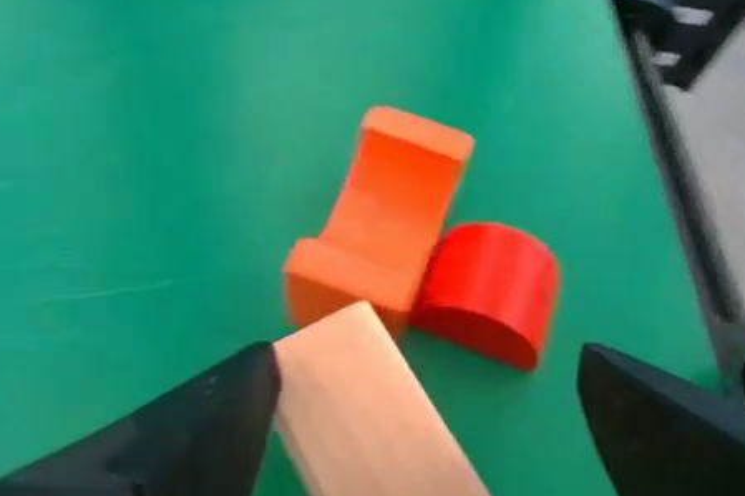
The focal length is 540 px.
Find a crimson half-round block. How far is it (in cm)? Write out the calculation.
Location: (491, 279)
Edges: (470, 347), (514, 229)
Size in pixels = sqrt((514 - 470)^2 + (347 - 229)^2) = 126 px
Physical size: about 3.0 cm
Distance from the camera = focal length * physical size / size in pixels = 540 * 3.0 / 126 = 12.9 cm
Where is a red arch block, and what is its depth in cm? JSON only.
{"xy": [350, 264], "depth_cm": 11.2}
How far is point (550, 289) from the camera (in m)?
0.129
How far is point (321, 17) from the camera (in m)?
0.189
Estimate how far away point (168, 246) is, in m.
0.138
